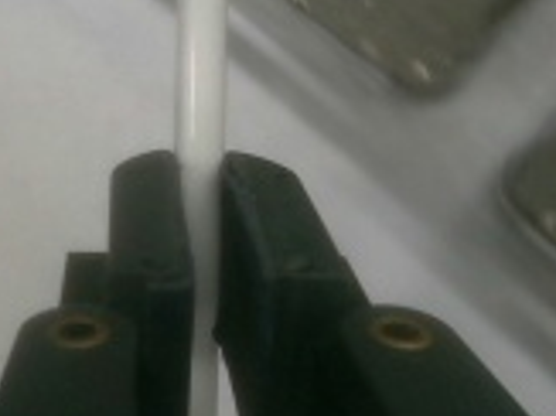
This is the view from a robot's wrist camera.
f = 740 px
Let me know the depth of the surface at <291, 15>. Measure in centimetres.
21.0 centimetres
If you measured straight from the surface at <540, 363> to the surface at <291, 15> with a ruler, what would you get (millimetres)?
109 millimetres
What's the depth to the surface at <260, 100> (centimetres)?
20.5 centimetres
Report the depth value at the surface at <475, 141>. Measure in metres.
0.205 metres
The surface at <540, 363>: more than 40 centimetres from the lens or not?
no
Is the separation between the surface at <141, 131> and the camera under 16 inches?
yes
